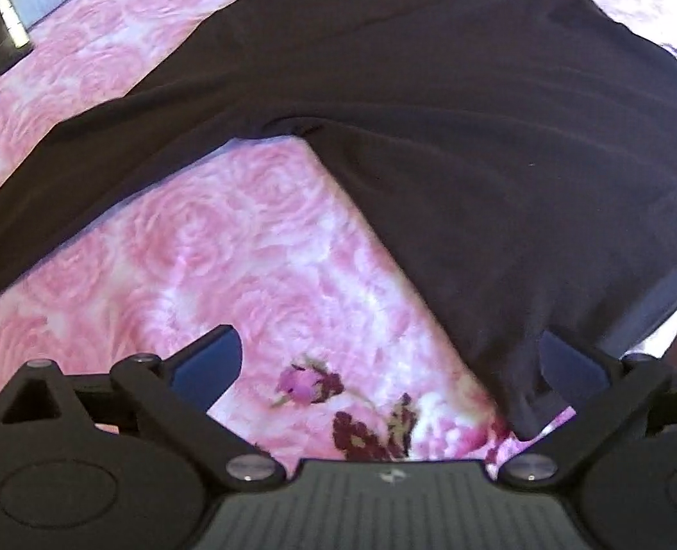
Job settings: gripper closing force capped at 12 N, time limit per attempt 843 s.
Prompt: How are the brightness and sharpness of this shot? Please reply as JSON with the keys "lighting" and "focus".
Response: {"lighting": "bright, with some washed-out patches", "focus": "slightly soft"}

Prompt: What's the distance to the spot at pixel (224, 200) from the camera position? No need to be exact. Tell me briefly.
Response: The spot at pixel (224, 200) sits about 17 inches away.

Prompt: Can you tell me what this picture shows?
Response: A black two-fingered gripper is held over a dark long-sleeved garment spread out on a pink floral cloth.

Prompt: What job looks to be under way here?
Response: Probably handling or folding clothing

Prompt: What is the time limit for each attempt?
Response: 843 s

